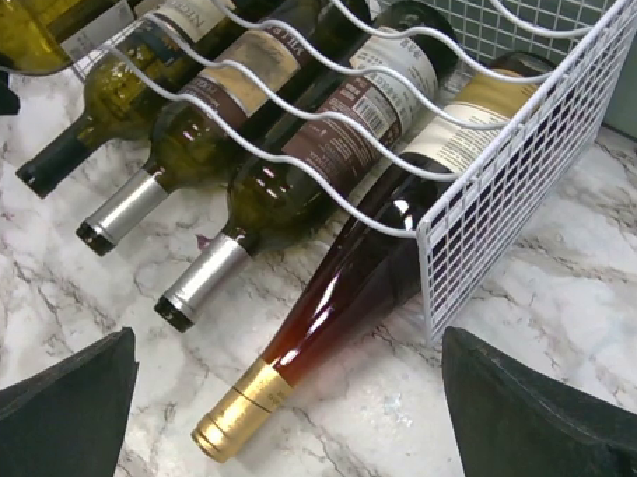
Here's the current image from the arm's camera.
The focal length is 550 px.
Seen from the camera, of the rack located at 528,143 and the spot at pixel 188,39 the further one is the spot at pixel 188,39.
The z-distance from the camera to the spot at pixel 10,252 is 470 millimetres.
Of the spot at pixel 520,16 and the spot at pixel 275,4, the one with the larger depth is the spot at pixel 275,4.
The camera's distance to the spot at pixel 266,70 comes out to 417 millimetres.
The spot at pixel 60,218 appears at a camera distance of 479 millimetres.
The distance from the camera to the spot at pixel 175,79 is 456 millimetres.
Straight-line distance, the spot at pixel 175,79 to the rack located at 528,143: 293 millimetres.
